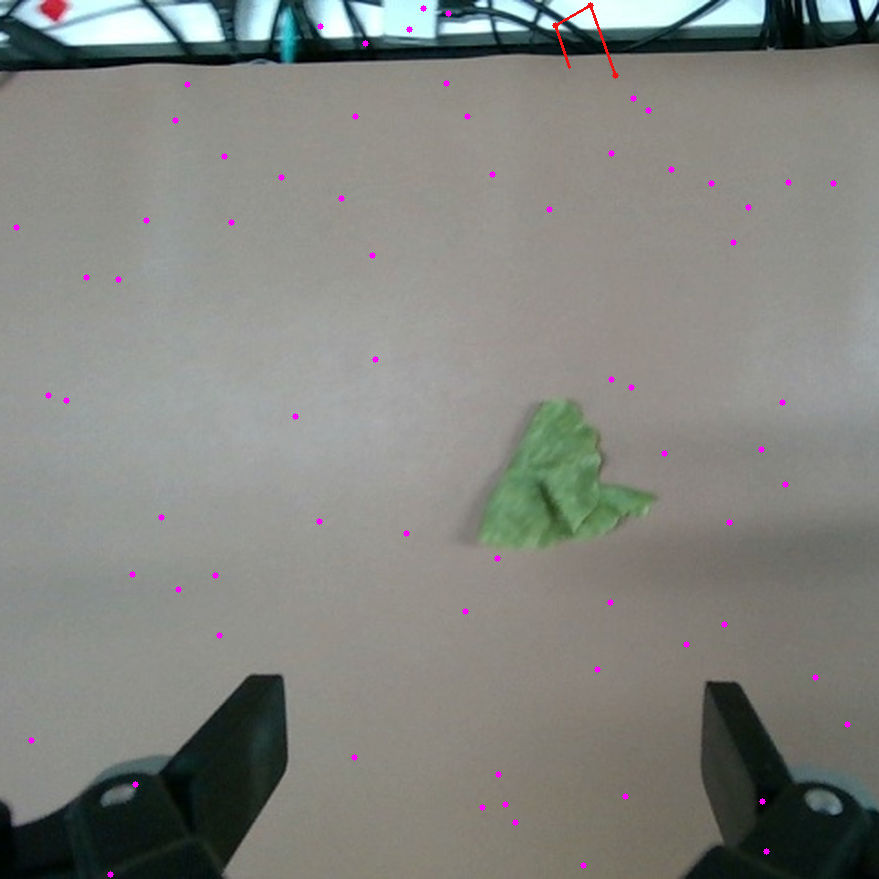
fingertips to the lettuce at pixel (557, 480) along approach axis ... 33.2 centimetres
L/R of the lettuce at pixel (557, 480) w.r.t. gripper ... Right
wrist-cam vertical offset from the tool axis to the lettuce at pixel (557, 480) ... Up 1.0 centimetres
